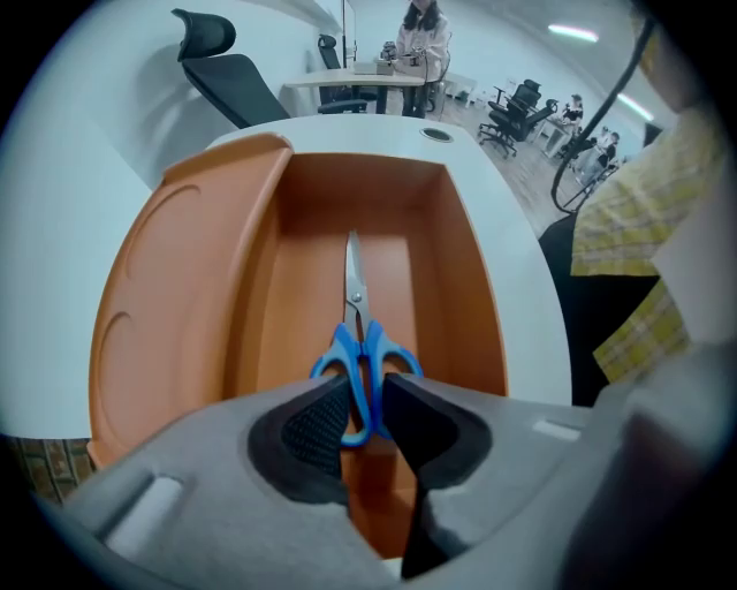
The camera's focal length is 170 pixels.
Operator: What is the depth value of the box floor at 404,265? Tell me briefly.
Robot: It's roughly 135 millimetres from the lens.
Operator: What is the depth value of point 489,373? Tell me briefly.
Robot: It's roughly 78 millimetres from the lens.
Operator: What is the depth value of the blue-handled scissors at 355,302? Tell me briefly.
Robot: It's roughly 121 millimetres from the lens.
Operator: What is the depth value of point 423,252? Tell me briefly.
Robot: It's roughly 139 millimetres from the lens.
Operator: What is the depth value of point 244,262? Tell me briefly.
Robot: It's roughly 72 millimetres from the lens.
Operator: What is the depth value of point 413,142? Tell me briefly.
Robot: It's roughly 224 millimetres from the lens.
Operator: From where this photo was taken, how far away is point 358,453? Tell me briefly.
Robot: It's roughly 105 millimetres from the lens.
